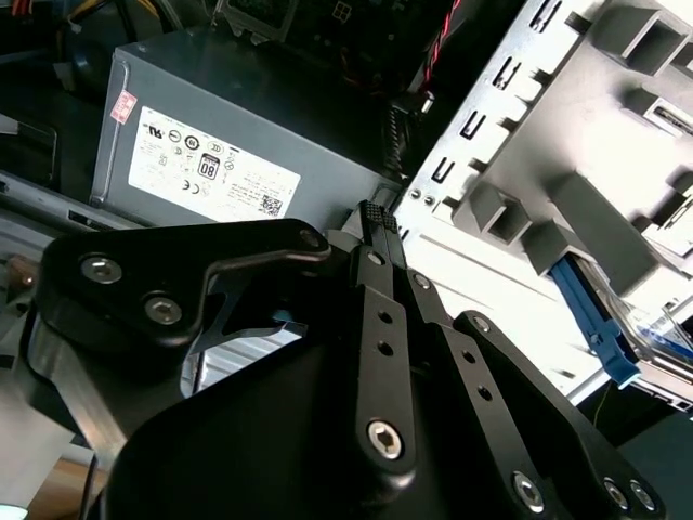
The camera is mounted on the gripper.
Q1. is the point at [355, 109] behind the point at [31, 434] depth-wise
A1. No.

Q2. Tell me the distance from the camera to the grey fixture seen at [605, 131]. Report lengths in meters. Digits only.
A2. 0.335

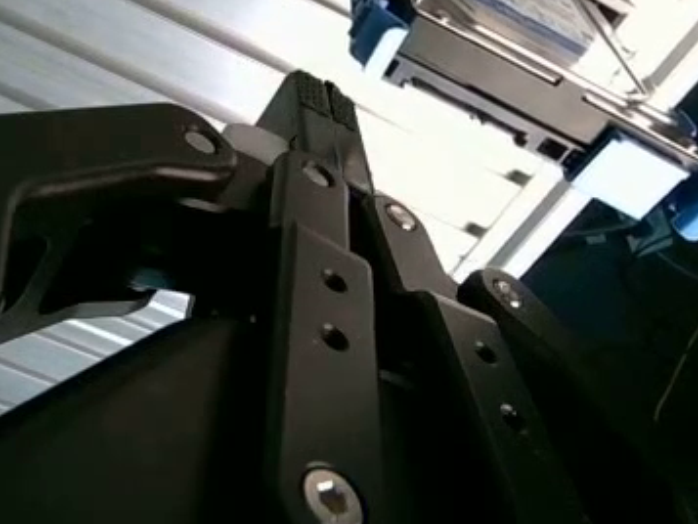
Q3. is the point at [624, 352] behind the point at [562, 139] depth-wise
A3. Yes.

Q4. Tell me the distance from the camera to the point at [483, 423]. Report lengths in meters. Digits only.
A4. 0.087

